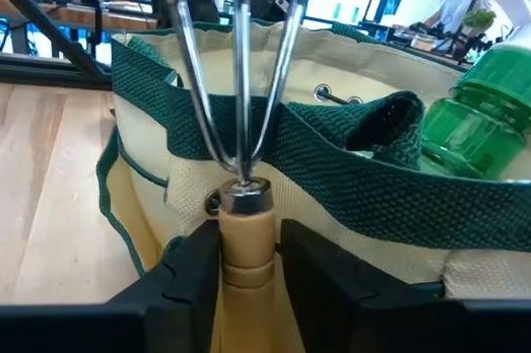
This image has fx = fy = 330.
1. If the goal is clearance from the bottle, is the correct sideways move for the gripper right or left?
a. right
b. left
b
2. Which way, closer to the camera or farther from it, must the bag located at [453, 231] be carried to arrive at the bottle?
a. farther
b. closer
a
3. Image-space vertical direction needed to move the bag located at [453, 231] onto the bottle: up or down?
a. up
b. down
a
4. Must the bag located at [453, 231] go left or right to be in the horizontal centre of the picture?
a. right
b. left
b
